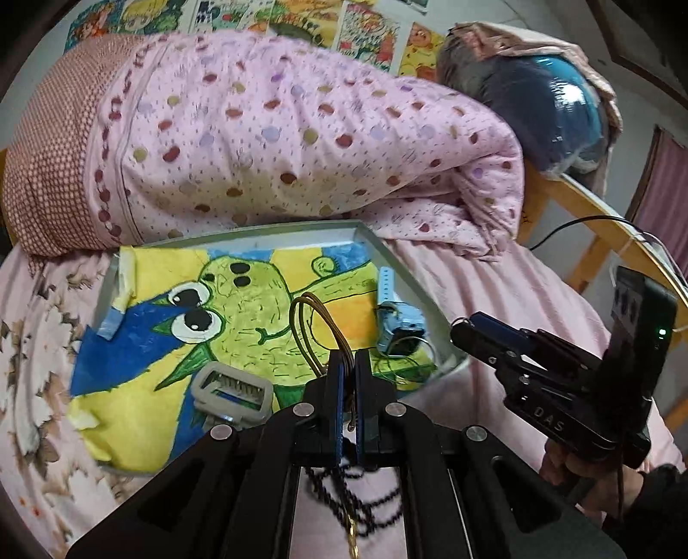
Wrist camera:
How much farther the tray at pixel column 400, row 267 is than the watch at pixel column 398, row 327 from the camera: 102 mm.
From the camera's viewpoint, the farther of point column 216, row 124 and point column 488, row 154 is point column 488, row 154.
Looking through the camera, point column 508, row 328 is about 183 mm away.
